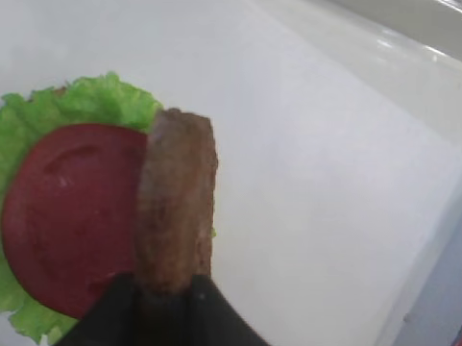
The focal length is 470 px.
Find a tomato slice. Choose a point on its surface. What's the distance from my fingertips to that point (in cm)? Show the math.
Where the fingertips would meet: pixel (162, 310), depth ≈ 12.2 cm
Tomato slice: pixel (68, 213), depth ≈ 19.4 cm
Forward = object depth - fingertip depth = 19.4 - 12.2 = 7.2 cm
Right of the fingertips ≈ -3.9 cm
Down from the fingertips ≈ -2.5 cm
Straight-line distance = √(forward² + right² + down²) = √(7.2² + (-3.9)² + (-2.5)²) = 8.6 cm
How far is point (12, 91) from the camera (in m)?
0.218
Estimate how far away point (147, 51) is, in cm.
21.6
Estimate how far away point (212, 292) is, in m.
0.105
